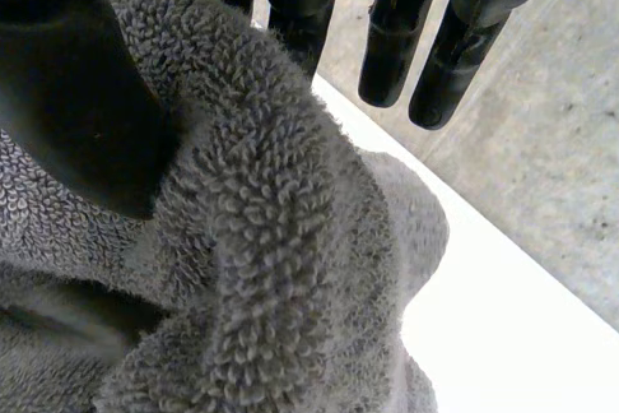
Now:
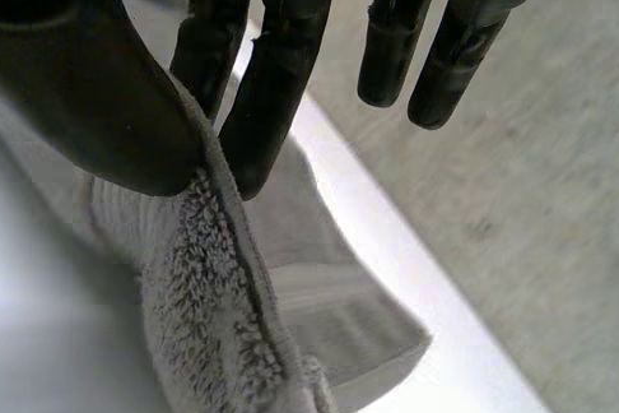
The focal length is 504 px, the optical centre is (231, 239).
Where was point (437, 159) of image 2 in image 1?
[526, 159]
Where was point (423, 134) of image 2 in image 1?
[503, 133]
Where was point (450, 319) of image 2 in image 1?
[581, 340]
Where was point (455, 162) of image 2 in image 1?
[548, 158]
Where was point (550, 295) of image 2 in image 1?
out of view
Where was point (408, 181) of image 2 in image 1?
[496, 188]
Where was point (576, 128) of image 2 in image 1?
out of view
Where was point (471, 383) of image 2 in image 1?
out of view
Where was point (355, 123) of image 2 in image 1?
[423, 134]
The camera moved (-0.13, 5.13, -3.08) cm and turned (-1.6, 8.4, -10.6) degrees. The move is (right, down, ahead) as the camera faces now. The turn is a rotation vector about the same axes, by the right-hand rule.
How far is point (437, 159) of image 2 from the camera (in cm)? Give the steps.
In image 1: (526, 159)
Lens distortion: small
With the camera's turn undone = (526, 159) rotated by (1.6, -8.4, 10.6) degrees = (445, 196)
Shift in y = 196 - 159 = 37 px
Pixels from centre = 196 - 239 = -43 px
Depth = (focal length * move down - pixels from centre * move ahead) / shift = (504 * 5.13 - (-43) * (-3.08)) / 37 = (2585.52 - 132.44) / 37 = 2453.08 / 37 = 66.3 cm
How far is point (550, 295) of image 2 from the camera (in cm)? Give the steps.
In image 1: out of view, so can't triangulate
Depth by eye: about 58.3 cm
